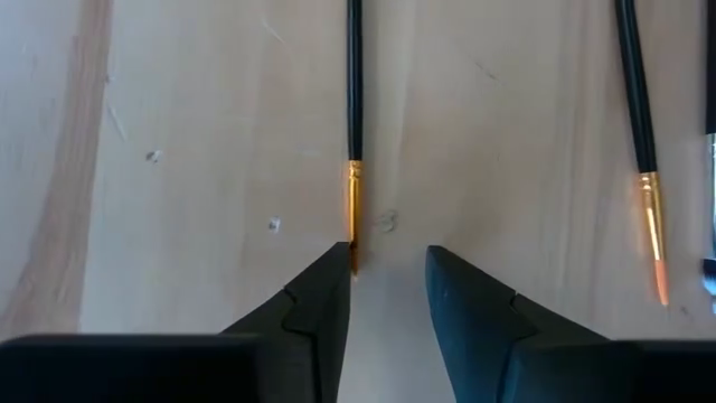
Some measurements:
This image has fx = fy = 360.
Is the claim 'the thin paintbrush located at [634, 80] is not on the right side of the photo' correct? no
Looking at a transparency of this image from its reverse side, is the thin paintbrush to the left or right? left
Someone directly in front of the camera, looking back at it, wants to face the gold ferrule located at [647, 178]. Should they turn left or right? left
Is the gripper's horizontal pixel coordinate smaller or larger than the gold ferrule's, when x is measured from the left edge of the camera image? smaller
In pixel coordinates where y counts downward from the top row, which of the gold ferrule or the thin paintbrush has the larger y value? the gold ferrule
